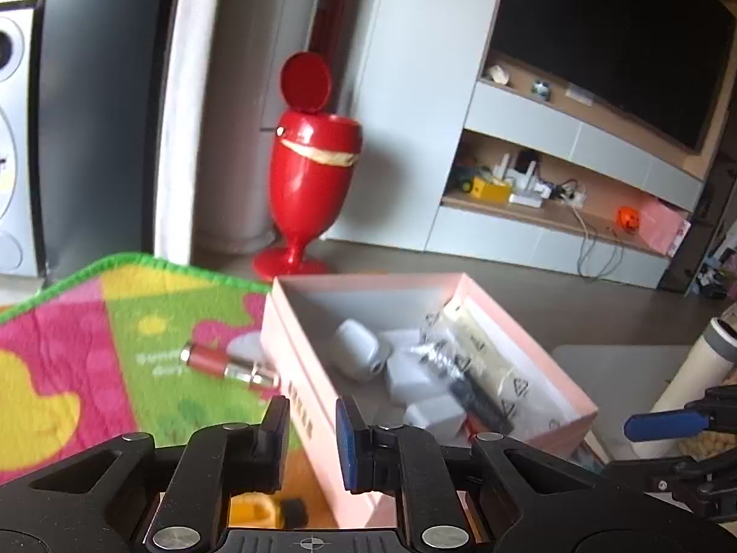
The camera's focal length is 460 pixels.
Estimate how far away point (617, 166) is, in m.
1.786
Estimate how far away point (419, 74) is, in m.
1.491
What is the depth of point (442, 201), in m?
1.805
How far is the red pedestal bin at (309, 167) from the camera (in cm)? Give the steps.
Actual size: about 23.6 cm
Edge pixels: (270, 163), (352, 174)
Size in pixels = sqrt((352 - 270)^2 + (174 - 163)^2) = 83 px
Depth = focal length * actual size / size in pixels = 460 * 23.6 / 83 = 130.8 cm
